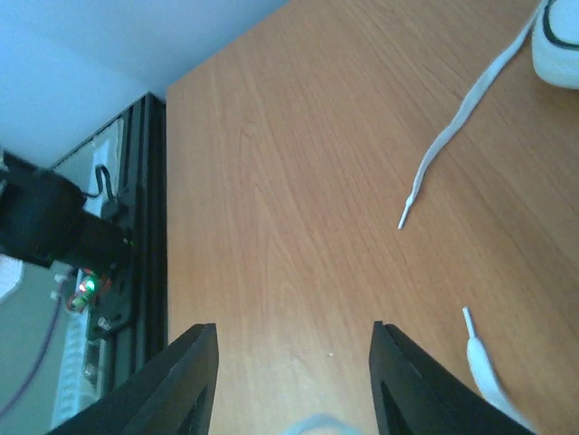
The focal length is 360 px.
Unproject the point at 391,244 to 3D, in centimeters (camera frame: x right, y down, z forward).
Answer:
(7.5, 2.0, 26.4)

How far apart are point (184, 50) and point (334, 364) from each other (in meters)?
0.523

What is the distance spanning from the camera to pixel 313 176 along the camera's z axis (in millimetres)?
330

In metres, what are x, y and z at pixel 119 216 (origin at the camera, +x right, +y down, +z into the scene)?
(-0.218, -0.001, 0.452)

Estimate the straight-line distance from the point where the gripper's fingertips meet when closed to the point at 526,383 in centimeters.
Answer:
16.9

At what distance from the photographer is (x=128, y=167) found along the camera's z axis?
530 millimetres

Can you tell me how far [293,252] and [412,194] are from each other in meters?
0.108

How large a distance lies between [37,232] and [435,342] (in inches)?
13.50

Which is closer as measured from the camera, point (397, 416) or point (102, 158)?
point (397, 416)

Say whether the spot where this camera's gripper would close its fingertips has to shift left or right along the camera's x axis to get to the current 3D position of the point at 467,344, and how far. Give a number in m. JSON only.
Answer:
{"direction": "right", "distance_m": 0.106}

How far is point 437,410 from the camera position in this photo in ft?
0.178

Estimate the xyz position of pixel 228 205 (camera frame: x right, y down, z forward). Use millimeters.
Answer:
(-65, -12, 372)

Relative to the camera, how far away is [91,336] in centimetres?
38.1

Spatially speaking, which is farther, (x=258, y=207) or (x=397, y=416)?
(x=258, y=207)

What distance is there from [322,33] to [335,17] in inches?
0.97

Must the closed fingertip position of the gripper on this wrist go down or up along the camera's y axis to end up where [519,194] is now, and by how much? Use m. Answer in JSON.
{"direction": "up", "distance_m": 0.049}

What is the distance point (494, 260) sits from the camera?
0.735 feet

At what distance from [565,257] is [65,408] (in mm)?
460

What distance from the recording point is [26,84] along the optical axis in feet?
1.813

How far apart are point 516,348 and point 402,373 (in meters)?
0.173

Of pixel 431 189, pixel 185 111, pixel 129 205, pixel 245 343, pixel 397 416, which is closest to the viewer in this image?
pixel 397 416

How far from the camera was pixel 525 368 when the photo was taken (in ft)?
0.634

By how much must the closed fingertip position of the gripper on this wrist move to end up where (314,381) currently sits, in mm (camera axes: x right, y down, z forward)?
(16, 82, 153)

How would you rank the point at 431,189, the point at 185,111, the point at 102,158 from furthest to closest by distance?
the point at 102,158
the point at 185,111
the point at 431,189

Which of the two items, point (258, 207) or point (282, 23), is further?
point (282, 23)

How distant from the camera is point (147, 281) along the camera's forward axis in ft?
1.265

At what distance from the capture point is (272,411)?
0.254 metres
